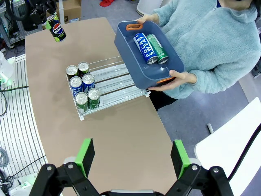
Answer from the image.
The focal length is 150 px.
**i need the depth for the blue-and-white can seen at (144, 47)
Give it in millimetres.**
roughly 568 mm

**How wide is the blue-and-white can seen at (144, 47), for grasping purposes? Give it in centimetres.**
roughly 5.1 cm

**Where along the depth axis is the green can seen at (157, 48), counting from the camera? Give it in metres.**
roughly 0.569 m

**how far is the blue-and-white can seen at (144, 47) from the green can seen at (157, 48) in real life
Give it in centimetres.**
roughly 5.4 cm

